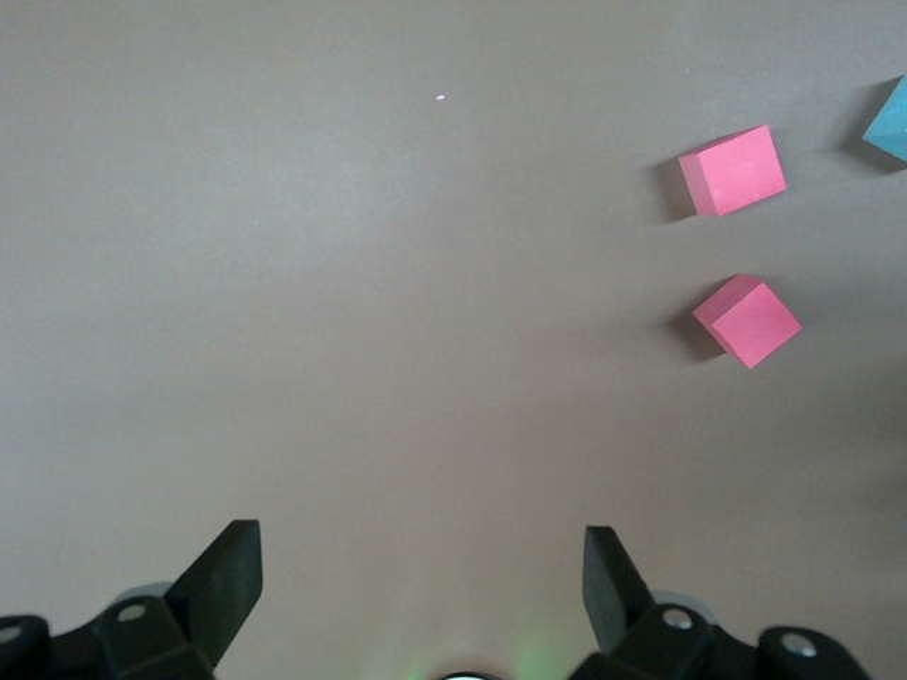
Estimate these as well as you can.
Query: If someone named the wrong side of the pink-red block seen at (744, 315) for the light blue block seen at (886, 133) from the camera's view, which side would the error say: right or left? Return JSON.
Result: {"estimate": "left"}
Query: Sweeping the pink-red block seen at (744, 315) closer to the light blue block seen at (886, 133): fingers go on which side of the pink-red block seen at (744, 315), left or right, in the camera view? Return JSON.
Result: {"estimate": "left"}
